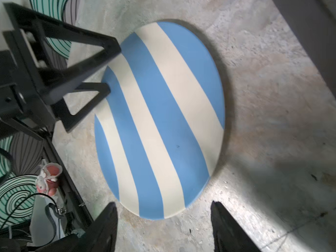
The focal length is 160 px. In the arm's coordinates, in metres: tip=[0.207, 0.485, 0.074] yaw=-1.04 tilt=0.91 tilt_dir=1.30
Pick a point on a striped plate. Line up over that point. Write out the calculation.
Striped plate: at (160, 115)
Where the gripper would land: (207, 188)
Offset right in the picture ≈ -0.048 m
Offset up in the picture ≈ 0.063 m
Picture right, in the arm's axes = (cos(yaw), sin(yaw)) = (cos(-1.04), sin(-1.04)) = (0.506, -0.862)
Picture up, in the arm's axes = (-sin(yaw), cos(yaw)) = (0.862, 0.506)
Move = offset right × picture right + offset up × picture up = -0.048 × (0.506, -0.862) + 0.063 × (0.862, 0.506) = (0.030, 0.073) m
New position = tip + move = (0.207, 0.485) + (0.030, 0.073) = (0.237, 0.558) m
Length of the move = √(0.030² + 0.073²) = 0.079 m
Lined up before the move (within 0.02 m)? 0.079 ≥ 0.02, so no
